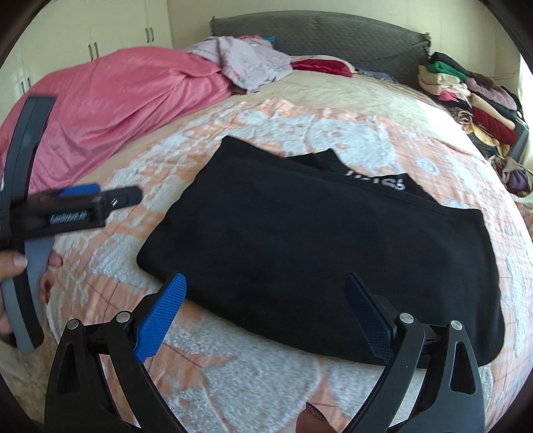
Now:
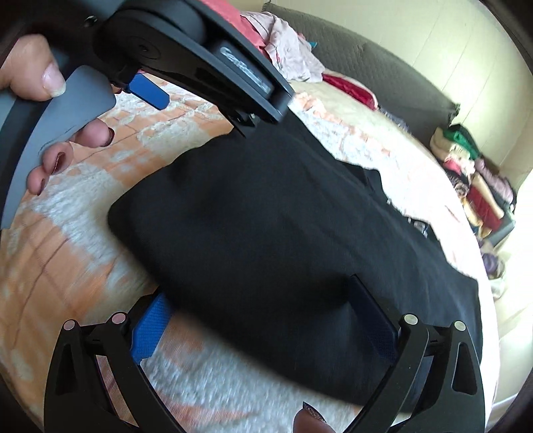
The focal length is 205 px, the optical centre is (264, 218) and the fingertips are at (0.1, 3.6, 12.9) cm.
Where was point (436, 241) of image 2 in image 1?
[416, 188]
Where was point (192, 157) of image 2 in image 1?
[173, 212]
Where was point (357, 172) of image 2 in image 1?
[311, 161]
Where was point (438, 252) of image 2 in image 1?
[420, 199]
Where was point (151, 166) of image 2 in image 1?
[156, 221]
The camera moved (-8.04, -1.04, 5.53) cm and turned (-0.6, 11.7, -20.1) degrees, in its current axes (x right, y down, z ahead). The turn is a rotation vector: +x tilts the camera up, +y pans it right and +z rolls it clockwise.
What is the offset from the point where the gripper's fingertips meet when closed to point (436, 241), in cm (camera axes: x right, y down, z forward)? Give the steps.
Same point in image 1: (416, 188)
Lens distortion: too large to triangulate
Depth by eye ≈ 21.9 cm
Right of the camera ≈ 25.0 cm
Down from the camera ≈ 3.3 cm
From the fingertips = (right, down, depth) - fingertips = (25.0, 3.3, 21.9) - (0.1, 3.6, 12.9) = (24.9, -0.3, 9.0) cm
Between the fingers? no
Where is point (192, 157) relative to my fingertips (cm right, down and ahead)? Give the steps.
Same point in image 1: (173, 212)
Lens distortion: small
Corrected for the turn = (173, 212) rotated by (0.6, -11.7, 20.1) degrees = (127, 166)
Parallax in x = 127 - 192 = -65 px
Pixels from centre = 127 - 264 = -137 px
Depth = (focal length × move right - pixels from centre × move ahead) / parallax = (205 × (-8.04) - (-137) × 5.53) / (-65) = (-1648.2 - (-757.61)) / (-65) = -890.59 / (-65) = 13.7 cm
Right of the camera ≈ -5.2 cm
Down from the camera ≈ -4.4 cm
From the fingertips = (right, down, depth) - fingertips = (-5.2, -4.4, 13.7) - (0.1, 3.6, 12.9) = (-5.3, -8.0, 0.8) cm
Between the fingers? no
